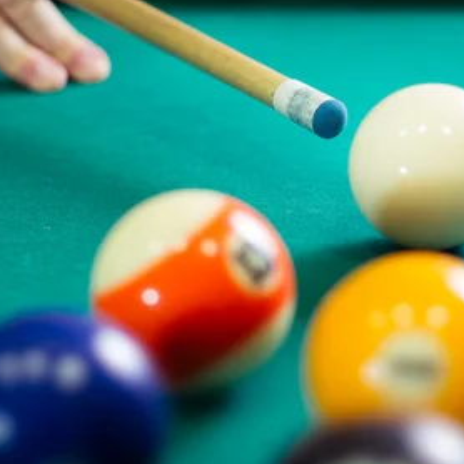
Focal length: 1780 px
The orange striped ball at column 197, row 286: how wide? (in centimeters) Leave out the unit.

5.7

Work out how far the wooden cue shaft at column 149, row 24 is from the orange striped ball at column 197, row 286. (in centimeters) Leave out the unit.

25.6

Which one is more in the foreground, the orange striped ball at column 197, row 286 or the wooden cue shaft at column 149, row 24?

orange striped ball

